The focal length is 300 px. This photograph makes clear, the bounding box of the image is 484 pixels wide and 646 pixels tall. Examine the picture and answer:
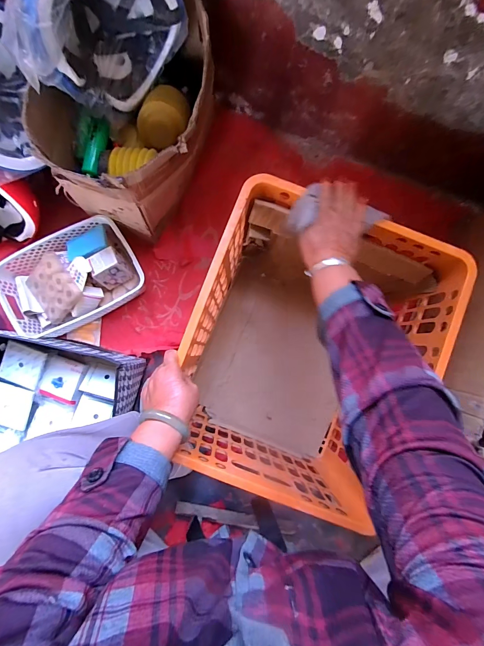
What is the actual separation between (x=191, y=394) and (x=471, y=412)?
428 millimetres

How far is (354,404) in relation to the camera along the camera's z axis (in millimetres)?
325

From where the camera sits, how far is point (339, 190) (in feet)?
1.569

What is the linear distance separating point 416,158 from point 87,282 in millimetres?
875

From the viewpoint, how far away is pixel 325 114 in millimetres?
709

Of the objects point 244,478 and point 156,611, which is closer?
point 156,611

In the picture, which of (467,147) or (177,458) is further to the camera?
(467,147)

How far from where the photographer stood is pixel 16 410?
0.624 m

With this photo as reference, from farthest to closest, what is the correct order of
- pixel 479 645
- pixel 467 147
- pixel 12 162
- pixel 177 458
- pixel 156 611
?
pixel 467 147, pixel 12 162, pixel 177 458, pixel 156 611, pixel 479 645

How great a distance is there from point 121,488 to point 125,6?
0.709m

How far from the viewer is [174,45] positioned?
54.5 cm

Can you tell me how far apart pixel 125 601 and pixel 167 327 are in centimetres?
56.6

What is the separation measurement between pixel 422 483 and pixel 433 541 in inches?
1.55

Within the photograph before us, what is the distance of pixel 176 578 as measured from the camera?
227mm

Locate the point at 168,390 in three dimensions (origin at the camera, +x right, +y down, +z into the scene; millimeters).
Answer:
(-103, 95, 410)

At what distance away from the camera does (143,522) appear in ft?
1.060

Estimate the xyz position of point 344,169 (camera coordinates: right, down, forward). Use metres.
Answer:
(0.256, -0.381, 0.778)

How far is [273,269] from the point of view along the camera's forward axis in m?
0.741

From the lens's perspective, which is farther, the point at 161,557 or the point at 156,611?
the point at 161,557

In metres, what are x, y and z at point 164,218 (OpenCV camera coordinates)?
(-0.192, -0.256, 0.750)

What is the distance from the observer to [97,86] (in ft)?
1.763

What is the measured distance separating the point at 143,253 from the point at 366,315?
0.559 meters

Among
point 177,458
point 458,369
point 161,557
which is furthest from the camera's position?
point 458,369
